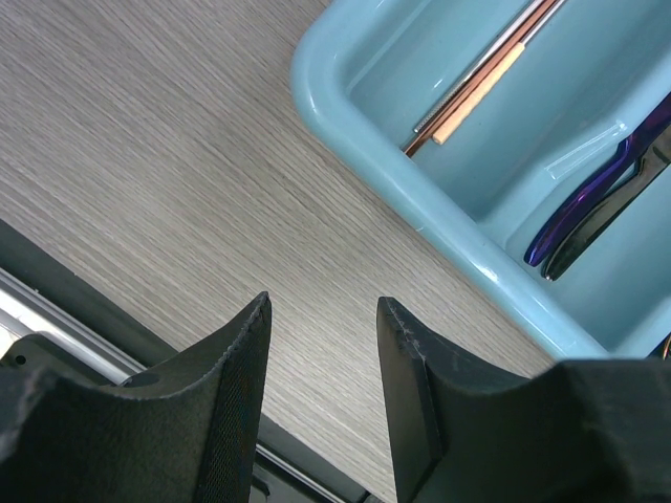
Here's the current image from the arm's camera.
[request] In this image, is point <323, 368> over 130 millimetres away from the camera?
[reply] Yes.
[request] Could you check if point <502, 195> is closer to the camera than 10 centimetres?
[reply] No.
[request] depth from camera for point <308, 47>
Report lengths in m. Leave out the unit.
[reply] 0.164
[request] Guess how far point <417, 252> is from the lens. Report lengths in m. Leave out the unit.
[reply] 0.278
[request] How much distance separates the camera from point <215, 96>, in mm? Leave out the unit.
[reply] 250
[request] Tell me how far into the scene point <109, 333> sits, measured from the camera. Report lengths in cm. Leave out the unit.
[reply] 28.0
